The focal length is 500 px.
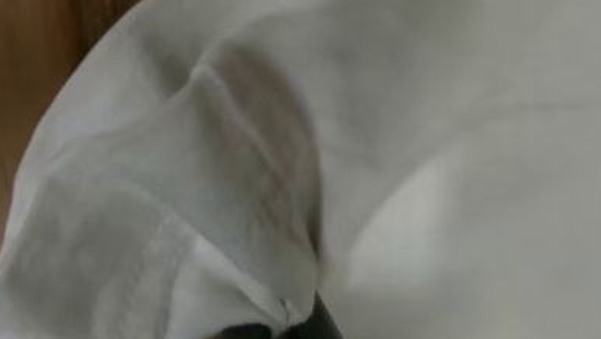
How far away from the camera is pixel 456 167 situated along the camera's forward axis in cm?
9.7

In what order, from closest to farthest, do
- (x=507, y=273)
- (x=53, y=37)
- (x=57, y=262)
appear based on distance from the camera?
(x=53, y=37), (x=57, y=262), (x=507, y=273)

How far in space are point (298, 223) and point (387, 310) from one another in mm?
32

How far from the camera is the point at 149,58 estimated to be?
75 millimetres

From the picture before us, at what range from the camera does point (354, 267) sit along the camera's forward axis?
103mm

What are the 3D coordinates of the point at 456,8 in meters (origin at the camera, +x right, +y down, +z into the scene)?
(0.026, -0.027, 0.082)

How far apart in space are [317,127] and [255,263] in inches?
1.08

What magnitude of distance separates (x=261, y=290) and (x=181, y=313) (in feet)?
0.057

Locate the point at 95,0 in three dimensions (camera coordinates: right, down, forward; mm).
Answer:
(-29, -24, 68)

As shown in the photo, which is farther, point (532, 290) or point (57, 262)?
point (532, 290)

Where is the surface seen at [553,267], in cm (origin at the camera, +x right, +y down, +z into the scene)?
(5.6, 2.1, 11.4)

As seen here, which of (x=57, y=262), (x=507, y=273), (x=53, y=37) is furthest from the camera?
(x=507, y=273)

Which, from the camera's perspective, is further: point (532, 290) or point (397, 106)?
point (532, 290)

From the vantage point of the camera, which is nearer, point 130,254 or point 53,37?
point 53,37

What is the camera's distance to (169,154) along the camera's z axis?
0.082 m

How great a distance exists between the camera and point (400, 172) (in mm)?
95

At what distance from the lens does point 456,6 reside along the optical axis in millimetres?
82

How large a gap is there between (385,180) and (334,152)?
12mm

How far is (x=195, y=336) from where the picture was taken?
0.101 meters

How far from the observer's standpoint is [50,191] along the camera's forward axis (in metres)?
0.082

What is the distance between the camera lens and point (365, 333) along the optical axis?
114mm

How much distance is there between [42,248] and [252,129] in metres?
0.043
